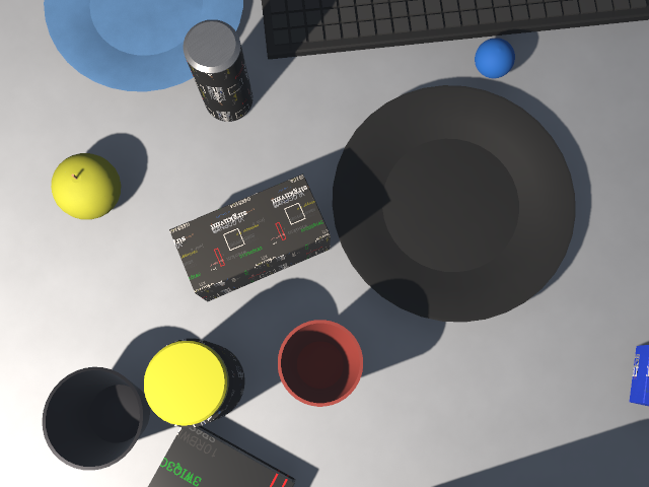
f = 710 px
viewer distance to the spot at x=485, y=476 = 71.3 cm
farther target (the jar @ x=193, y=383, the spot at x=139, y=379) = The spot at x=139, y=379
depth of the box @ x=251, y=238 = 67.5 cm
lens-to-cup @ x=319, y=363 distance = 72.8 cm
viewer distance to the can @ x=219, y=69 = 65.1 cm
3D dist the jar @ x=193, y=383 to the cup @ x=319, y=363 = 16.3 cm
